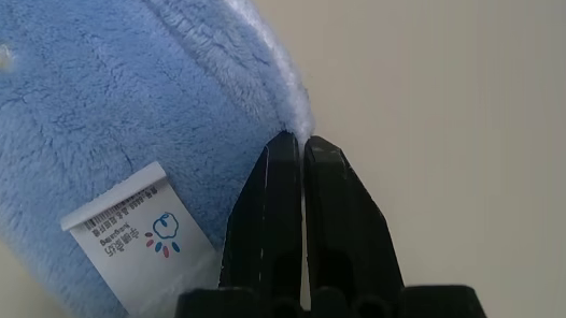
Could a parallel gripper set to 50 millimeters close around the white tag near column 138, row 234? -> Yep.
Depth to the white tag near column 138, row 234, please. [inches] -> I'd say 4.8 inches.
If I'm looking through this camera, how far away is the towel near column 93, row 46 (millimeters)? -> Depth: 130 millimeters.
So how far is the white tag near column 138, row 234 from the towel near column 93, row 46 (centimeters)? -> The distance is about 5.8 centimeters.
